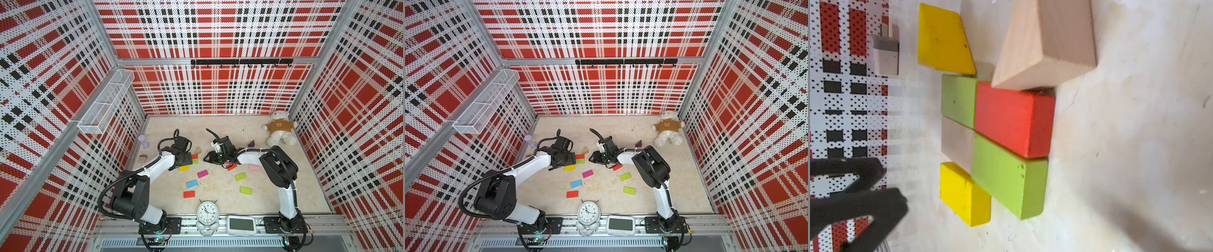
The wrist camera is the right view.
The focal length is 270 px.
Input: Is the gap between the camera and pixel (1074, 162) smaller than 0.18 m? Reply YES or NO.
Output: YES
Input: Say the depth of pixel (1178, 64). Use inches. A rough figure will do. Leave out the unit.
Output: 3
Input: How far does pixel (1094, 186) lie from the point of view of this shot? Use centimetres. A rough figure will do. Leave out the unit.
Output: 11
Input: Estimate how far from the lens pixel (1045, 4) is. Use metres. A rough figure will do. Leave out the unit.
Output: 0.10
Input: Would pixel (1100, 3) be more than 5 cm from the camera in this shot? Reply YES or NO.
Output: YES
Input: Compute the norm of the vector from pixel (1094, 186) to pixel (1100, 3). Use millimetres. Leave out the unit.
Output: 73
